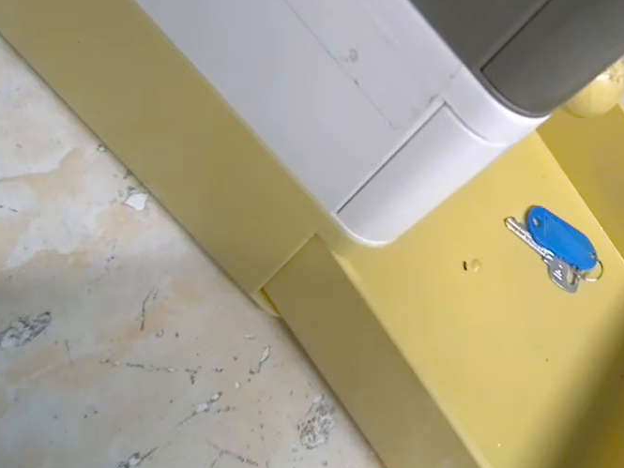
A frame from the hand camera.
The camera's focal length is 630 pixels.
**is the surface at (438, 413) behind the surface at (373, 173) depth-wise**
Yes

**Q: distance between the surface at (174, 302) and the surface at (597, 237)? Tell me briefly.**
Just about 0.228 meters.

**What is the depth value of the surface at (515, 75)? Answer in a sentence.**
I'd estimate 0.118 meters.

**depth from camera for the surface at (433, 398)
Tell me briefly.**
Close to 0.199 meters.

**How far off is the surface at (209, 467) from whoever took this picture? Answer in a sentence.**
That's 0.227 meters.

